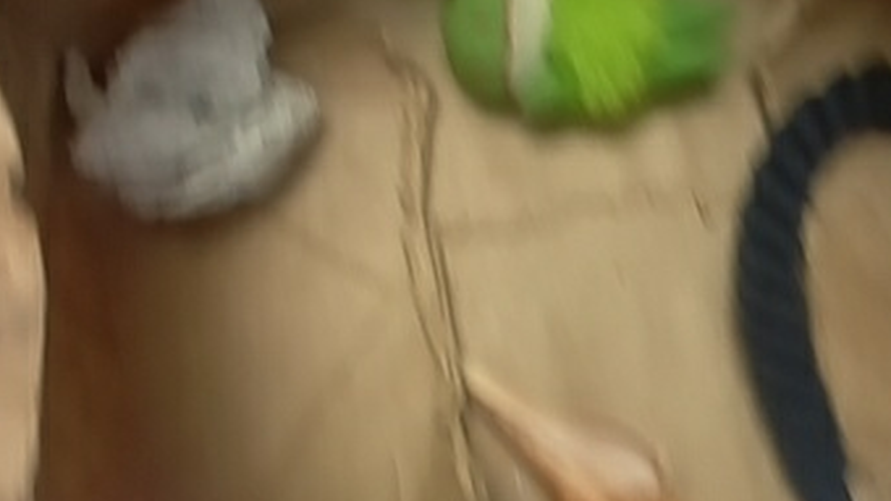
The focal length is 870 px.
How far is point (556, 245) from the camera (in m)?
0.251
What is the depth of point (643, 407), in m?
0.241
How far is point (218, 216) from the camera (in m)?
0.248
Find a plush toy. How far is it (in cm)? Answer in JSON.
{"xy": [580, 35], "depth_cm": 23.0}
